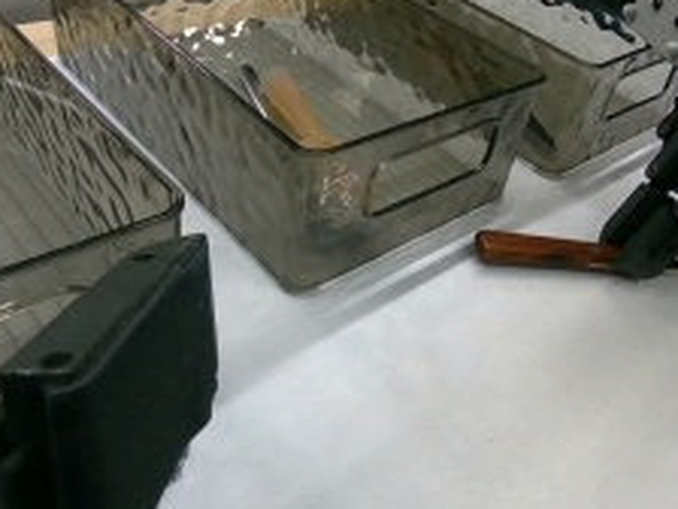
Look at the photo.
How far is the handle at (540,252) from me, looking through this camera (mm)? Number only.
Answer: 319
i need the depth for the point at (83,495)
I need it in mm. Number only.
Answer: 70
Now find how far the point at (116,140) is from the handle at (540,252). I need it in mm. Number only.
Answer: 200
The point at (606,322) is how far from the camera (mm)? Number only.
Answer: 301
